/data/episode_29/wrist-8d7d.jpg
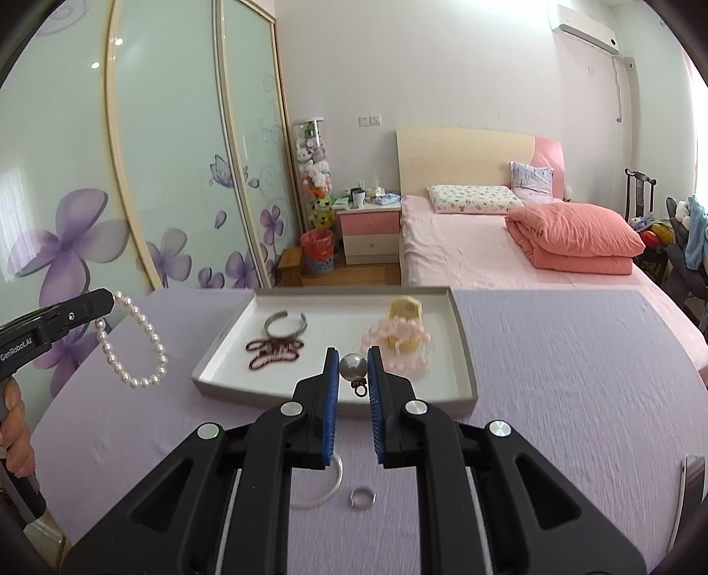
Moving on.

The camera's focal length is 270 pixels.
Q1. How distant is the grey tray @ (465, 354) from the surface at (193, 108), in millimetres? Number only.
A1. 1460

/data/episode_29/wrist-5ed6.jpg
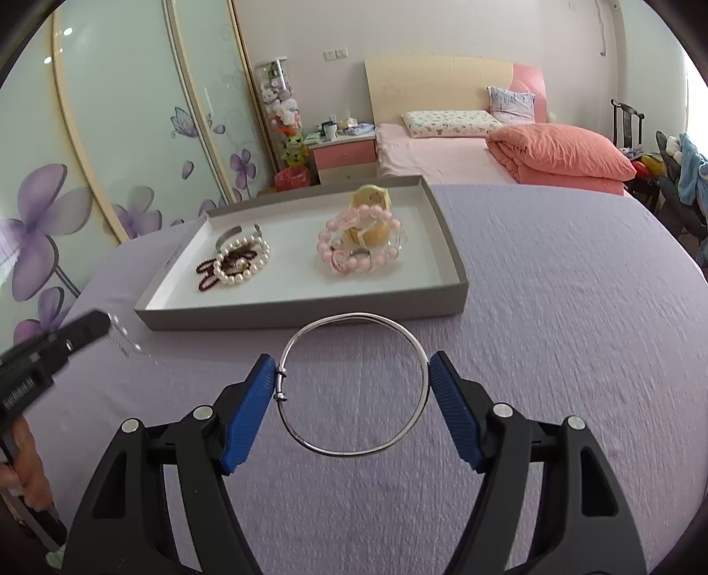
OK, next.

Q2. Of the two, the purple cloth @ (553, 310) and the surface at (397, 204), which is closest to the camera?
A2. purple cloth @ (553, 310)

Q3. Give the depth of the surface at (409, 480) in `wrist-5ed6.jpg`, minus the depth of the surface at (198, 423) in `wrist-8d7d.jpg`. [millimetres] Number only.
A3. -131

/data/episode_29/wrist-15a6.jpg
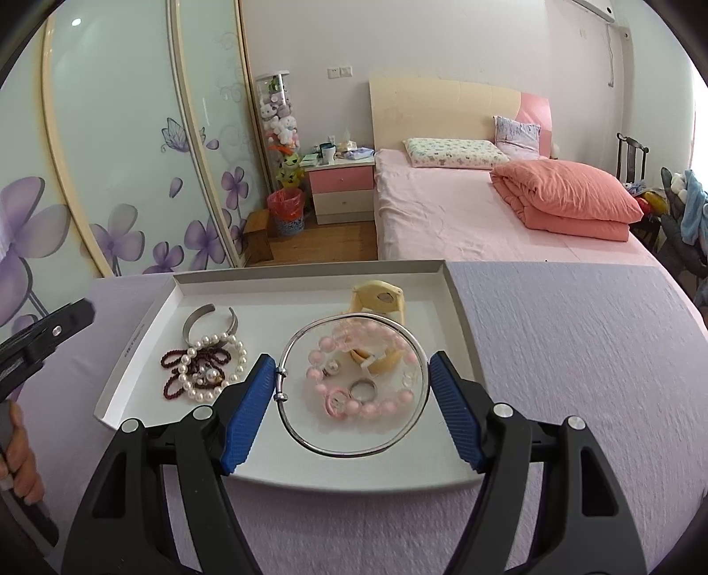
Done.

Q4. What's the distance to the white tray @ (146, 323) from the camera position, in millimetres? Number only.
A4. 243

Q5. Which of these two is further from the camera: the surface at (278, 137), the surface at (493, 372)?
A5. surface at (278, 137)

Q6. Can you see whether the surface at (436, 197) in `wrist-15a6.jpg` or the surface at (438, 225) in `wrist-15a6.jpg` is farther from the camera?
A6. surface at (436, 197) in `wrist-15a6.jpg`

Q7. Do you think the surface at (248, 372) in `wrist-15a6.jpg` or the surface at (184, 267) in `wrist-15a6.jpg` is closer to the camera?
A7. surface at (248, 372) in `wrist-15a6.jpg`

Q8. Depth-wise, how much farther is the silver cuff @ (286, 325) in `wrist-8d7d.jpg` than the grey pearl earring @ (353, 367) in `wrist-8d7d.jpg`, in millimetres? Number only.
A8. 289

